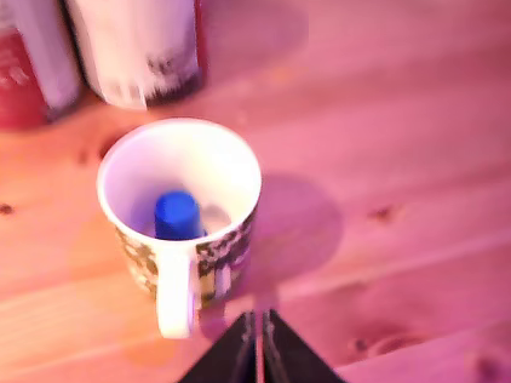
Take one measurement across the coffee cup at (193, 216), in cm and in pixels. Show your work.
Real size ≈ 10.5 cm
Edge pixels: (151, 122), (228, 292)
Apparent size = √((228 − 151)² + (292 − 122)²) = 187 px
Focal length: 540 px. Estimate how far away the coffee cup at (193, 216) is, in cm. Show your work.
Distance from the camera = focal length × real size / apparent size = 540 × 10.5 / 187 = 30.3 cm
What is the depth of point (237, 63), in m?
0.461
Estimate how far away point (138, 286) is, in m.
0.329
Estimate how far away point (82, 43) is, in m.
0.371
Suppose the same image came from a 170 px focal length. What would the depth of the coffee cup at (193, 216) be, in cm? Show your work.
Distance from the camera = focal length × real size / apparent size = 170 × 10.5 / 187 = 9.5 cm
